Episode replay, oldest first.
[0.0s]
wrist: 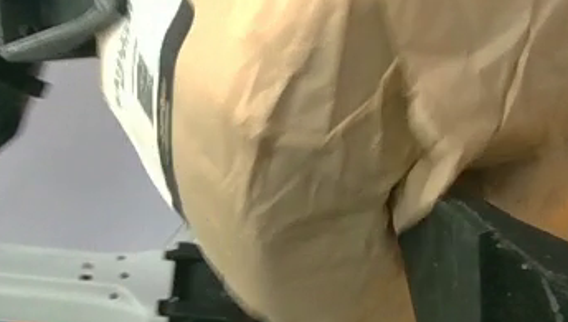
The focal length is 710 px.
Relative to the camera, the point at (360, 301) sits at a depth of 15.6 centimeters.
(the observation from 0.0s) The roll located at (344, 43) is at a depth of 11.9 centimeters.
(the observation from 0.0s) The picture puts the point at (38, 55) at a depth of 23.6 centimeters.
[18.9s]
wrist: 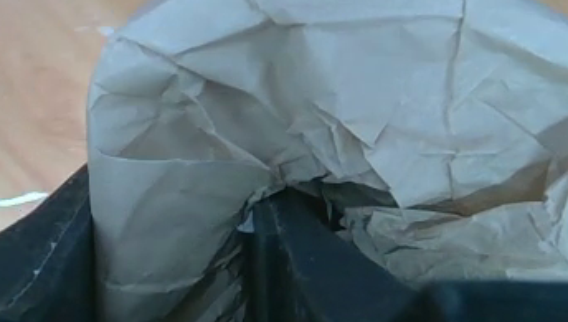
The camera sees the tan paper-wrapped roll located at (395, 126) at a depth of 11.7 centimeters.
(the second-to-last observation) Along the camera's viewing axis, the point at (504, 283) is 9.6 centimeters out.
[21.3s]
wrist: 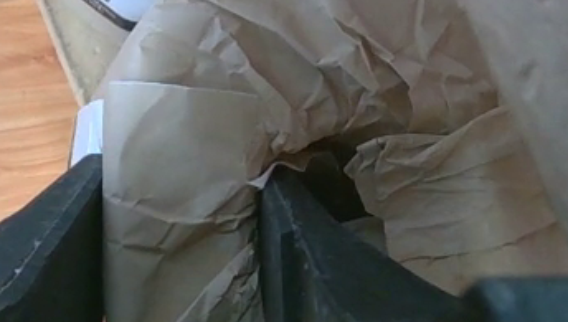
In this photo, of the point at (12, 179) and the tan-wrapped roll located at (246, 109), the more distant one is the point at (12, 179).
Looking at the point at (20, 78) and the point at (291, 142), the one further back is the point at (20, 78).
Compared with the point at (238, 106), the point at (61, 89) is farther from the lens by 32.5 centimeters.
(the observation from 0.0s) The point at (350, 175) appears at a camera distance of 13.2 centimeters.
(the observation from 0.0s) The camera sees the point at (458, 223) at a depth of 11.4 centimeters.
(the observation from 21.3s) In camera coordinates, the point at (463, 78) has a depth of 13.8 centimeters.
